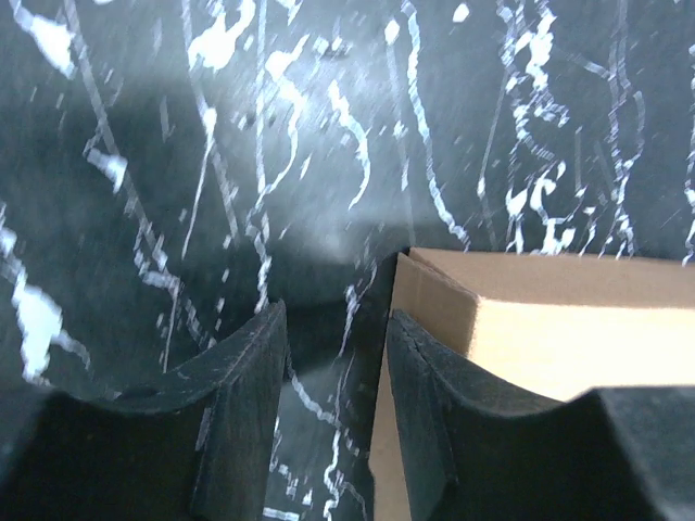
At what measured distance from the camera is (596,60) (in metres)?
0.167

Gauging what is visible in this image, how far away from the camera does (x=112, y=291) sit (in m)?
0.131

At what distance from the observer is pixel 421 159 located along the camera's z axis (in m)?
0.153

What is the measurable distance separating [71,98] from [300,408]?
4.99 inches

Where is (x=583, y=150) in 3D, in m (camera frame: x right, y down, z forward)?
(0.102, -0.047, 0.177)

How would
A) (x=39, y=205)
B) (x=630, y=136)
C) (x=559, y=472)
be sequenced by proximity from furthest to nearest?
(x=630, y=136) > (x=39, y=205) > (x=559, y=472)

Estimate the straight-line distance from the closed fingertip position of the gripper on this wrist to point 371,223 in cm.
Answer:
3.6

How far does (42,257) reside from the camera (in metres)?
0.122

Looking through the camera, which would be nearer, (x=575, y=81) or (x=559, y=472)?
(x=559, y=472)

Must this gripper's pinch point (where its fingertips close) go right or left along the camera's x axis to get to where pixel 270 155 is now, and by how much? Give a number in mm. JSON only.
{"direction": "left", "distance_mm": 20}

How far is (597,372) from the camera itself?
139mm

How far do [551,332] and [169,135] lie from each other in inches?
5.01

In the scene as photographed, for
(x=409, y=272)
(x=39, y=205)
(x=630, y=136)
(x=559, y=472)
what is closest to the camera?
(x=559, y=472)

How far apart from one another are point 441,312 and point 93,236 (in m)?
0.107

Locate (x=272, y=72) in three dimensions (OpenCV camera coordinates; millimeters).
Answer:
(-21, -58, 129)

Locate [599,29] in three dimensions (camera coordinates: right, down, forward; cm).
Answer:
(10.1, -9.1, 16.4)

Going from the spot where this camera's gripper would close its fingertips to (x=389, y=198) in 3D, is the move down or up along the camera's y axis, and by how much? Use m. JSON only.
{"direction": "up", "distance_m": 0.042}

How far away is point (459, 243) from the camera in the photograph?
0.552 feet

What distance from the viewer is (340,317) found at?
15.9 centimetres

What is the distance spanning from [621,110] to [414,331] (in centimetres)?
14.4

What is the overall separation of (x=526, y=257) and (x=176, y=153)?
0.137m

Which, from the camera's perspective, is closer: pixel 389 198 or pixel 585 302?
pixel 585 302

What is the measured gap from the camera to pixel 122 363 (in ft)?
0.451

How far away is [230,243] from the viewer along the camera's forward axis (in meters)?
0.139

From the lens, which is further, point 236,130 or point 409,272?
point 409,272

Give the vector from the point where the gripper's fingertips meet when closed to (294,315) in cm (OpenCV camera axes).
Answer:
(-1.4, 0.0, 0.4)

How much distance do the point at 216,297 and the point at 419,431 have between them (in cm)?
8.2
